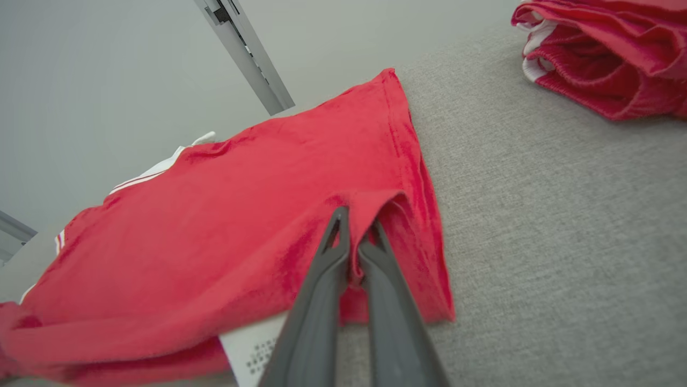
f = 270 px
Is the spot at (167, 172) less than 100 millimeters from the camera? No
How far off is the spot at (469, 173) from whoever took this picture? ~161 millimeters
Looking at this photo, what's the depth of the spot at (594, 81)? ~148 millimeters
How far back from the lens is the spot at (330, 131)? ~245 millimeters
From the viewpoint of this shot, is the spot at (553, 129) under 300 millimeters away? Yes
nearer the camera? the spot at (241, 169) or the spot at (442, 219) The spot at (442, 219)
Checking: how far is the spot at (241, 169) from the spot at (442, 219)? ~193 millimeters
